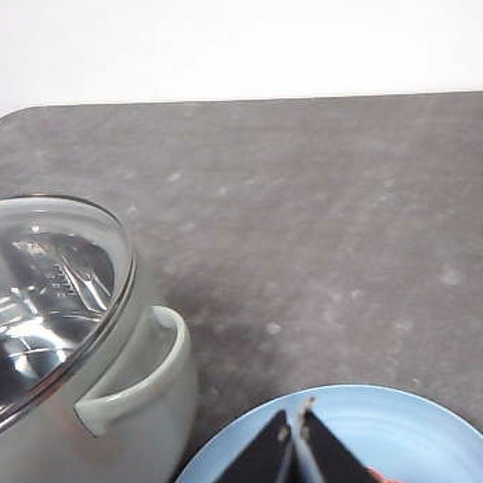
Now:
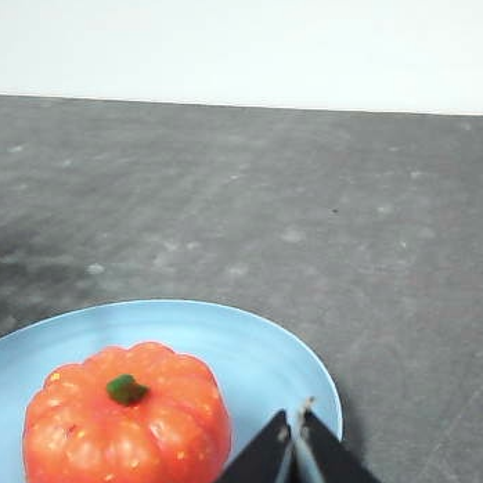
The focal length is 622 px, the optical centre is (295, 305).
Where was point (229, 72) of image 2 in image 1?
[361, 62]
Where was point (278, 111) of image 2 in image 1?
[415, 98]
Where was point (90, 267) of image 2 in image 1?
[268, 327]
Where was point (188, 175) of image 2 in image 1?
[337, 199]
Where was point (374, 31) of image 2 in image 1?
out of view
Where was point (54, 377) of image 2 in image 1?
out of view
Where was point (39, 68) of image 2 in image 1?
[176, 75]
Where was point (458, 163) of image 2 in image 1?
out of view
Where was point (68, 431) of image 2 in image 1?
out of view
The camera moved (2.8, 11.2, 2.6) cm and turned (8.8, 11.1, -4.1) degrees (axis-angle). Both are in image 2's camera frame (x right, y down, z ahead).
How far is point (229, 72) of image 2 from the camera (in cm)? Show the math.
Match in image 1: (361, 62)
Lens distortion: small
Without the rotation = (361, 62) rotated by (-8.8, -11.1, 4.1) degrees = (253, 168)
Parallax in y = 168 - 72 = 96 px
Pixels from centre = 168 - 305 = -137 px
Depth = (focal length * move down - pixels from centre * move ahead) / parallax = (622 * 11.2 - (-137) * 2.6) / 96 = (6966.4 - (-356.2)) / 96 = 7322.6 / 96 = 76.3 cm
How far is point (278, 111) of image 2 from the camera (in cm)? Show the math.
Match in image 1: (415, 98)
Lens distortion: small
Without the rotation = (415, 98) rotated by (-8.8, -11.1, 4.1) degrees = (301, 207)
Parallax in y = 207 - 111 = 96 px
Pixels from centre = 207 - 305 = -98 px
Depth = (focal length * move down - pixels from centre * move ahead) / parallax = (622 * 11.2 - (-98) * 2.6) / 96 = (6966.4 - (-254.8)) / 96 = 7221.2 / 96 = 75.2 cm
